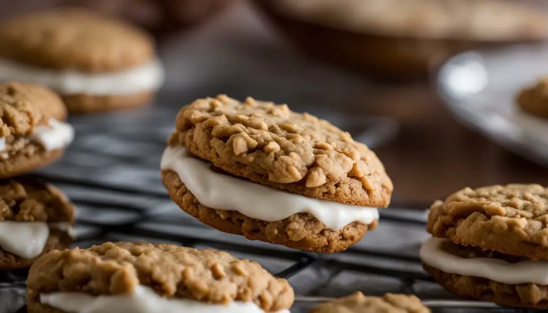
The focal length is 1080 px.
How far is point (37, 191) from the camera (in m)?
0.374
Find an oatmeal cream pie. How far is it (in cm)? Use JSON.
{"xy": [273, 174], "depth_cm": 33.8}
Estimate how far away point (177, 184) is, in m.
0.363
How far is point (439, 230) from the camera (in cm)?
35.9
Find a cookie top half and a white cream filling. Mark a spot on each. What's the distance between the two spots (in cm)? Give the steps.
Cookie top half: pixel (282, 150), depth ≈ 34.3 cm
White cream filling: pixel (257, 194), depth ≈ 34.7 cm
Gap across the image ≈ 1.6 cm
Depth gap = 34.7 − 34.3 = 0.4 cm
Distance = √(gap across the image² + depth gap²) = √(1.6² + 0.4²) = 1.6 cm
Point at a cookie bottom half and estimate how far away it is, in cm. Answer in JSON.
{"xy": [267, 231], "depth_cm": 34.8}
